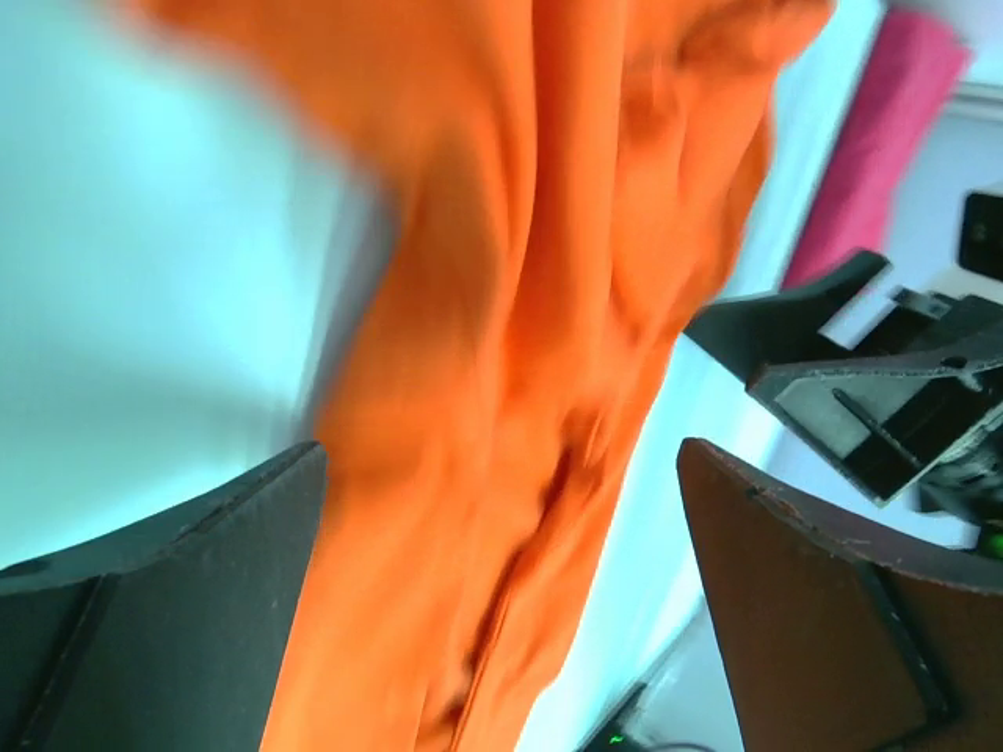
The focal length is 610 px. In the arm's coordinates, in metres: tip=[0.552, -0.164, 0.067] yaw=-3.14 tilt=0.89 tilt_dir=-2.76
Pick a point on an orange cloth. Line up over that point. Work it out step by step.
Orange cloth: at (569, 149)
Going straight down, the gripper lands at: (406, 393)
Gap right in the image ≈ 0.067 m
Gap up in the image ≈ 0.053 m
Image right, in the arm's axes = (cos(yaw), sin(yaw)) = (cos(-3.14), sin(-3.14)) = (-1.000, -0.002)
Image up, in the arm's axes = (-sin(yaw), cos(yaw)) = (0.002, -1.000)
Move = gap right × image right + gap up × image up = 0.067 × (-1.000, -0.002) + 0.053 × (0.002, -1.000) = (-0.067, -0.053) m
Target = tip + move = (0.552, -0.164) + (-0.067, -0.053) = (0.485, -0.217) m
Distance to move = √((-0.067)² + (-0.053)²) = 0.085 m
Lined up before moving (within 0.02 m)? 0.085 ≥ 0.02, so no
